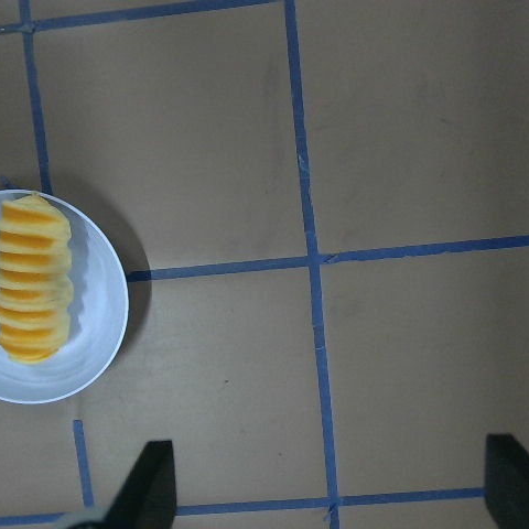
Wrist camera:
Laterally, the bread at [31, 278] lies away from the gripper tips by 241 mm left.
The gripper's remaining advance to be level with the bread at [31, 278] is 289 mm.
